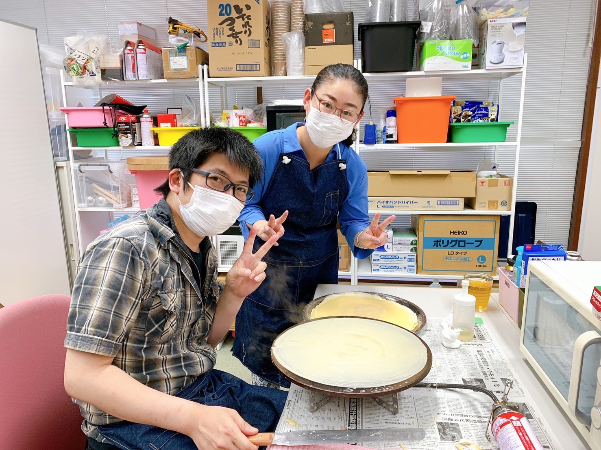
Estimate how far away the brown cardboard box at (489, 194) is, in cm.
266.6
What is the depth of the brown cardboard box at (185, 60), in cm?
278.9
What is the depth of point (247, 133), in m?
2.816
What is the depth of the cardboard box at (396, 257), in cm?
285.5
